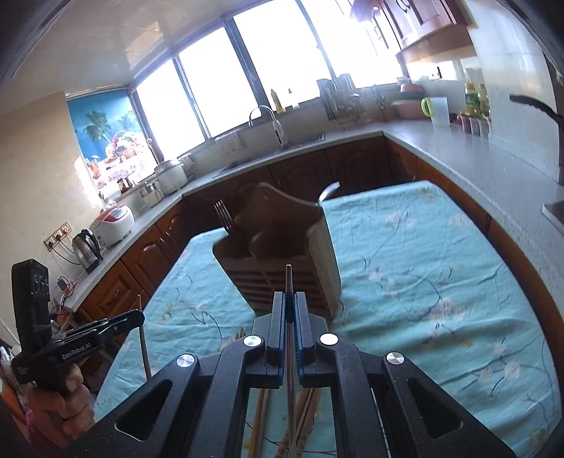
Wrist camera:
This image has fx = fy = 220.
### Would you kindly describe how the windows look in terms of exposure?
Very bright and overexposed

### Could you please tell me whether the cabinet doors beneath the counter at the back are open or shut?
Shut

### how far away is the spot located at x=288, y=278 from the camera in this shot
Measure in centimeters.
13.8cm

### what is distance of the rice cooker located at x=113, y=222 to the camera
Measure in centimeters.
98.0cm

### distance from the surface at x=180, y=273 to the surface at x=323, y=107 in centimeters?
150.6cm

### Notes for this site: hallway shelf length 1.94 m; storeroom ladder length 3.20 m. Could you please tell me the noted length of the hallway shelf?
1.94 m

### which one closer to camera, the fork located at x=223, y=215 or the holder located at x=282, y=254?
The holder

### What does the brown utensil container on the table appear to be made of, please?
Wood, by the look of it

